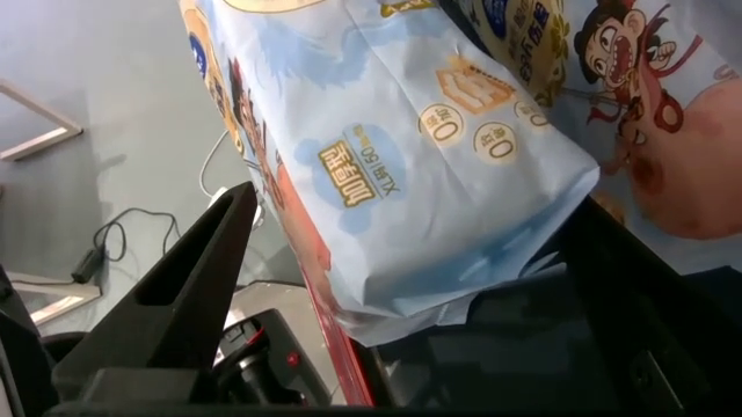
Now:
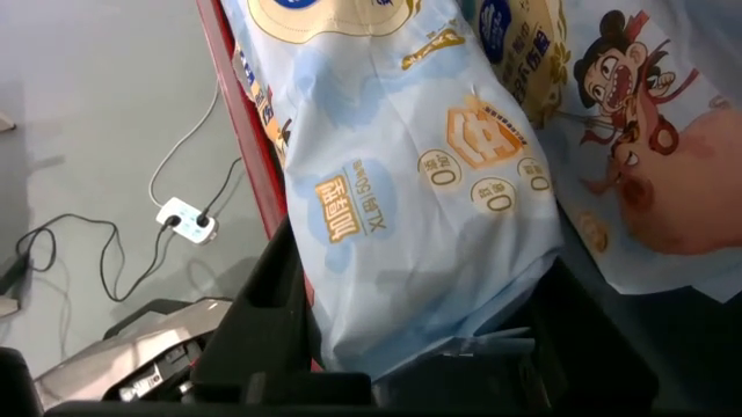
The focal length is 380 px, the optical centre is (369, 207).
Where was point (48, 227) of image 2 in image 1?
[117, 221]
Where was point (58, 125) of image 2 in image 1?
[117, 127]
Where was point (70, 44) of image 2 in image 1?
[120, 49]
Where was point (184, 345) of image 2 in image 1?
[241, 325]
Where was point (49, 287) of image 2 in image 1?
[123, 275]
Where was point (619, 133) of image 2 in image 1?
[624, 110]
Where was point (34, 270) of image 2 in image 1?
[109, 260]
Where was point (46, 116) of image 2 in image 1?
[107, 119]
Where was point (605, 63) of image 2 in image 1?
[604, 34]
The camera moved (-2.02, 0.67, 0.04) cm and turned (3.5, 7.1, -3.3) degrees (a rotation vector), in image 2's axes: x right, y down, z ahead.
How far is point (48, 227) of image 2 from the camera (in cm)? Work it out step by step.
Match in image 1: (117, 221)
Lens distortion: small
With the camera's turn undone = (117, 221) rotated by (-3.5, -7.1, 3.3) degrees = (41, 229)
Parallax in x = 41 - 48 = -7 px, too small to triangulate
Depth by eye: about 123.9 cm
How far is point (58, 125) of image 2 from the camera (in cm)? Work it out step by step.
Match in image 1: (117, 127)
Lens distortion: small
With the camera's turn undone = (117, 127) rotated by (-3.5, -7.1, 3.3) degrees = (52, 128)
Parallax in x = 52 - 58 = -6 px, too small to triangulate
Depth by eye: about 138.0 cm
